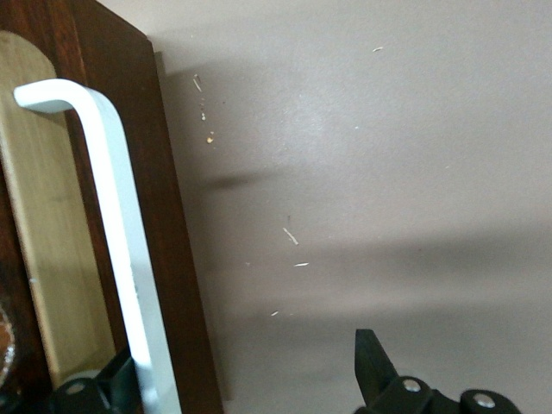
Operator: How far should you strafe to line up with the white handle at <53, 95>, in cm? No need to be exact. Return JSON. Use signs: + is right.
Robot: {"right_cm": -8}
